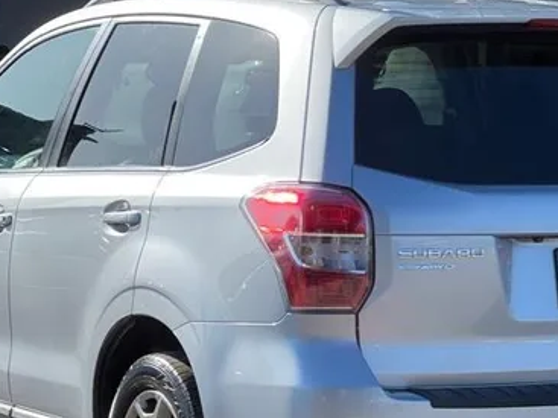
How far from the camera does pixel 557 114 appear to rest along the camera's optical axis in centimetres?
523

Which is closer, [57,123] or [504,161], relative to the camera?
[504,161]

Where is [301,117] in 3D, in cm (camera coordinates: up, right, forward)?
(24, 6, 506)

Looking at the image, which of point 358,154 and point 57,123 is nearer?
point 358,154

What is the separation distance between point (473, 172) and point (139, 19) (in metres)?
1.45

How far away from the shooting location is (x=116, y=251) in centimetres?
560

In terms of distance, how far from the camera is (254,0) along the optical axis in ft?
18.2

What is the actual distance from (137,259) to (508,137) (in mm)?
1105

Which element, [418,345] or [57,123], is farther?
[57,123]

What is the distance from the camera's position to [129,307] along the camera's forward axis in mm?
5476

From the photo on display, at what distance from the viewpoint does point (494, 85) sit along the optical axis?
17.1 feet

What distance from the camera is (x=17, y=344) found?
6.22 m

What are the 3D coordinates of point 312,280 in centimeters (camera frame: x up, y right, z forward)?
(-18, 8, 489)

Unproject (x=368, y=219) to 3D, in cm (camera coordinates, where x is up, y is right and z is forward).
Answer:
(-3, 23, 490)

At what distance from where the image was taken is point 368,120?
5.05 meters

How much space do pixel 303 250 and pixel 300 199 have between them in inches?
5.0

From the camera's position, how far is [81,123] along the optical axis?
612cm

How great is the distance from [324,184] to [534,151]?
0.61 meters

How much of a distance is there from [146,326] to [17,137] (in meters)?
1.28

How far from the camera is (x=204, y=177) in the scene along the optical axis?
532cm

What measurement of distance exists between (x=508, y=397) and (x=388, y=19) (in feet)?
3.42
